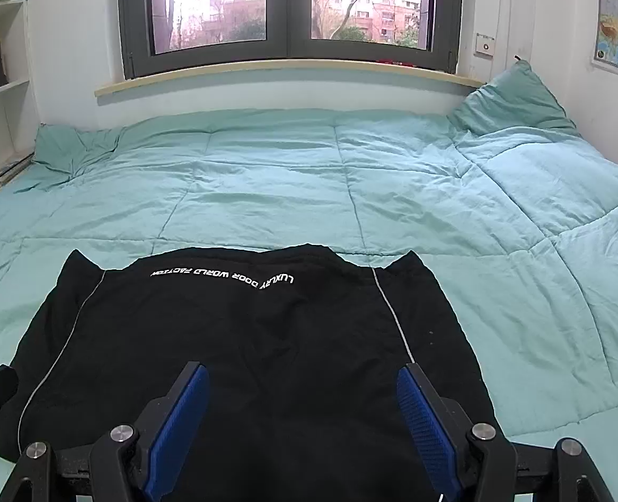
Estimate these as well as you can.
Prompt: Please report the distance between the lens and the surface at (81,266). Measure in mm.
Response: ~319 mm

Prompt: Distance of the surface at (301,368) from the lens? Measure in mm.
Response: ~260 mm

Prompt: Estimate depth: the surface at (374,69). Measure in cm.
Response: ~100 cm

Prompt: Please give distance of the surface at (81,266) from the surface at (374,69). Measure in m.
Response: ~1.06 m

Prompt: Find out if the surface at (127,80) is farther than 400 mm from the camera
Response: Yes

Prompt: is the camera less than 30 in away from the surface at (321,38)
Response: No

